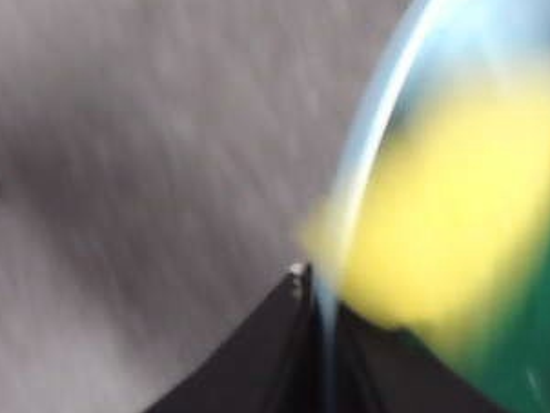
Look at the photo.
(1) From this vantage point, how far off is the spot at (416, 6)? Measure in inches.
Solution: about 4.7 inches
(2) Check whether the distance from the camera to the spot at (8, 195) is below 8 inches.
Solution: no
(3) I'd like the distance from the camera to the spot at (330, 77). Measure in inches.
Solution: about 12.6 inches
